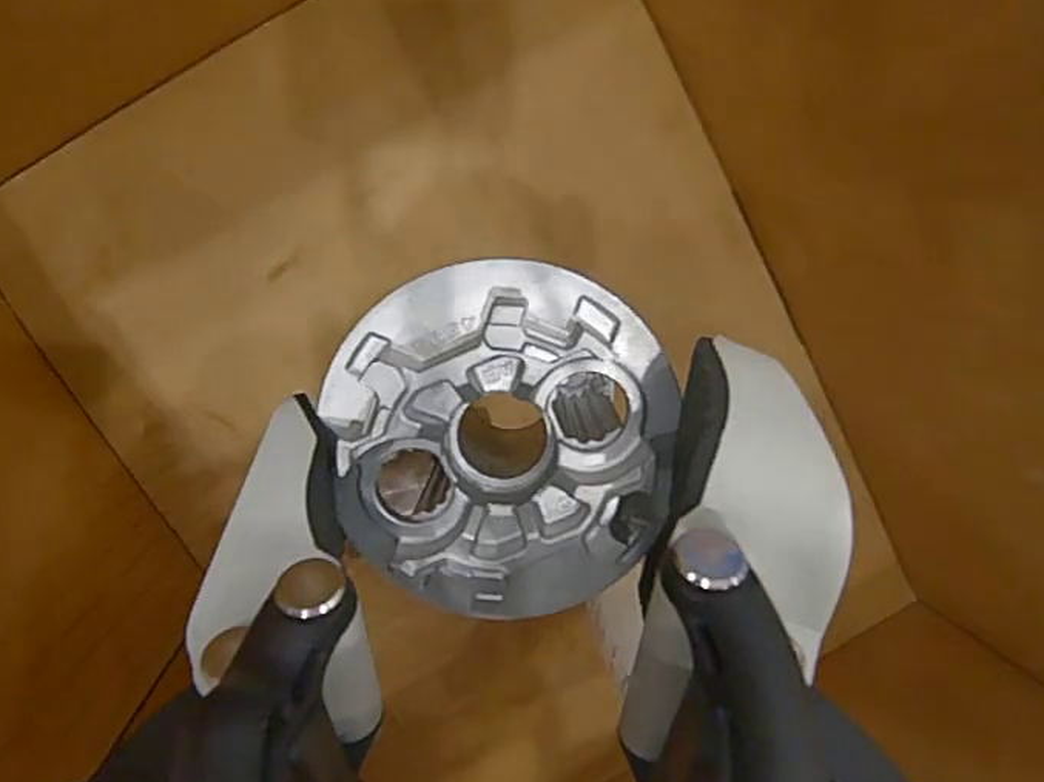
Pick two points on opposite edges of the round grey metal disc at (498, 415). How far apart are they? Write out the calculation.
Physical size ≈ 5.4 cm
Opposite edges: (498, 259), (498, 617)
Size in the image = 617 - 259 = 358 px
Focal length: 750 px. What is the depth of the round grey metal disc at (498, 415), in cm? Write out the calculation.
Distance = focal length × physical size / size in the image = 750 × 5.4 / 358 = 11.3 cm
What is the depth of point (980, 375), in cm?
17.2
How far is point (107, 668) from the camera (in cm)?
18.8
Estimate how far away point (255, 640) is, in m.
0.084
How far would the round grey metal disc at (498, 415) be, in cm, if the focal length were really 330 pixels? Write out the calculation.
Distance = focal length × physical size / size in the image = 330 × 5.4 / 358 = 5.0 cm
